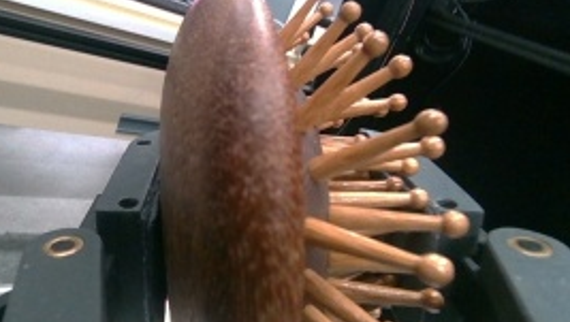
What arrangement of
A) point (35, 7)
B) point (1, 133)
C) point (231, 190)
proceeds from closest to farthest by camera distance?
1. point (231, 190)
2. point (35, 7)
3. point (1, 133)

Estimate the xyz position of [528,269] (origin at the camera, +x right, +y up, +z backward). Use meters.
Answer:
(0.036, -0.016, -0.076)

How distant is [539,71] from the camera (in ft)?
4.01

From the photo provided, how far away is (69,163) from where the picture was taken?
1749 mm

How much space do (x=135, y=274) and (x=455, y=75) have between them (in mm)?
1450

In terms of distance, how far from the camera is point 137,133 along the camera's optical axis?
144.0 centimetres

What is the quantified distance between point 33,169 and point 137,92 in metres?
0.59

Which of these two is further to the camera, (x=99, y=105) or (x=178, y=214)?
(x=99, y=105)

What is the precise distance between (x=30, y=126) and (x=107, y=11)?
41.3 centimetres

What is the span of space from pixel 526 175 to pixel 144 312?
4.370 feet

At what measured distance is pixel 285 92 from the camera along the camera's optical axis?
71mm

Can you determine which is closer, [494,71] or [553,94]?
[553,94]

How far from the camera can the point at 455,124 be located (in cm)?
140.7

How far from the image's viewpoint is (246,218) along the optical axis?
65 millimetres

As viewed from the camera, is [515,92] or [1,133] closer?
[515,92]

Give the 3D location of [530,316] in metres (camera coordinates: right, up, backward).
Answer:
(0.032, -0.020, -0.066)

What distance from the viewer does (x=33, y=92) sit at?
118.5 centimetres

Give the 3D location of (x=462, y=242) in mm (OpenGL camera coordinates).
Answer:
(31, -14, -88)

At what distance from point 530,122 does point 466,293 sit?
1299mm

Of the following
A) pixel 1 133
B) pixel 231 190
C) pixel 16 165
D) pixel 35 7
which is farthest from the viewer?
pixel 1 133

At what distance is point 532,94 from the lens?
123.8 cm

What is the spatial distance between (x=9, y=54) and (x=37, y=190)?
58.0cm

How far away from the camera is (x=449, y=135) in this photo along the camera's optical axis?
142.0 cm
